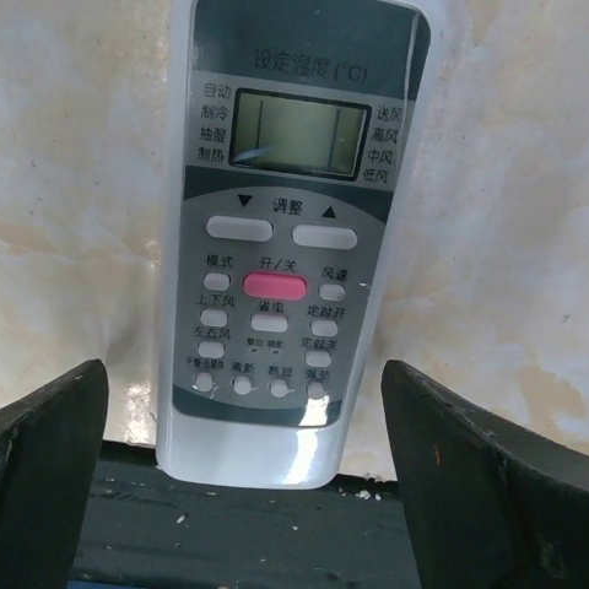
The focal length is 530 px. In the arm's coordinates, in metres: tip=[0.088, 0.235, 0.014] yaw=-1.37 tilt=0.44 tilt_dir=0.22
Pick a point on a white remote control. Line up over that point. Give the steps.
White remote control: at (303, 74)
Where the gripper would land: (245, 371)
Gap right in the image ≈ 0.012 m
Gap up in the image ≈ 0.077 m
Image right, in the arm's axes = (cos(yaw), sin(yaw)) = (cos(-1.37), sin(-1.37)) = (0.199, -0.980)
Image up, in the arm's axes = (-sin(yaw), cos(yaw)) = (0.980, 0.199)
Move = gap right × image right + gap up × image up = 0.012 × (0.199, -0.980) + 0.077 × (0.980, 0.199) = (0.078, 0.004) m
Target = tip + move = (0.088, 0.235) + (0.078, 0.004) = (0.166, 0.239) m
Length of the move = √(0.078² + 0.004²) = 0.078 m
Lined up to begin with (within 0.02 m)? 0.078 ≥ 0.02, so no
